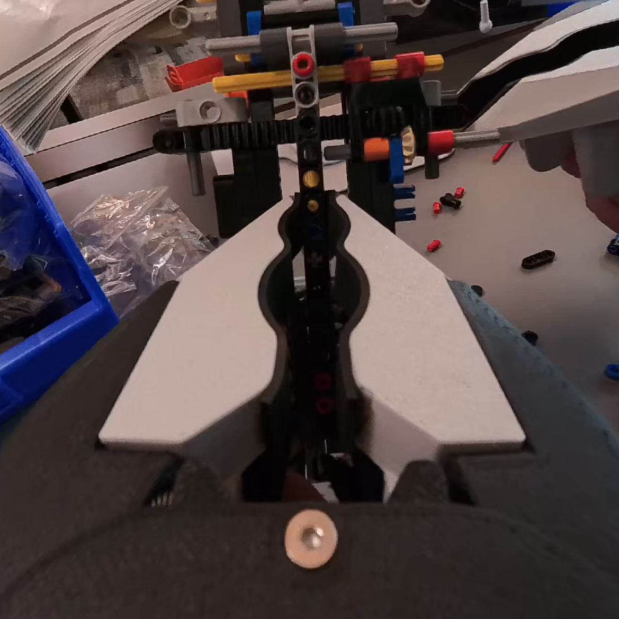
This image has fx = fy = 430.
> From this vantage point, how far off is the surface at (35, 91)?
~24.6 cm.
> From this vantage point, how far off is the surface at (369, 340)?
~8.2 cm.
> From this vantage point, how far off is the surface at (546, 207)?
~31.7 cm.
